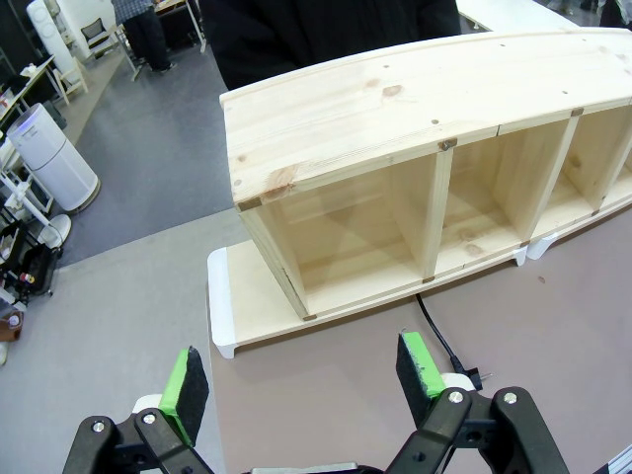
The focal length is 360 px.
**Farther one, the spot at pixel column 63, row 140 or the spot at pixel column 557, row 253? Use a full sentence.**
Of the two, the spot at pixel column 63, row 140 and the spot at pixel column 557, row 253, the farther is the spot at pixel column 63, row 140.

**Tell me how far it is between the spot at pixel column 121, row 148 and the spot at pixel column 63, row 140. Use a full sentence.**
The straight-line distance between the spot at pixel column 121, row 148 and the spot at pixel column 63, row 140 is 69.4 centimeters.

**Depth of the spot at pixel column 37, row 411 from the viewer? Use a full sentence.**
From where the picture was taken, the spot at pixel column 37, row 411 is about 141.7 centimeters away.

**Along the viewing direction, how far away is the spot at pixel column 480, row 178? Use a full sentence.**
Measured from the camera, the spot at pixel column 480, row 178 is 60.4 centimeters away.

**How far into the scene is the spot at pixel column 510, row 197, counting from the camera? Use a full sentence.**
The spot at pixel column 510, row 197 sits 52.4 centimeters from the camera.

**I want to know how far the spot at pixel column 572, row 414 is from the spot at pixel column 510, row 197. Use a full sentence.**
The straight-line distance between the spot at pixel column 572, row 414 and the spot at pixel column 510, row 197 is 37.0 centimeters.

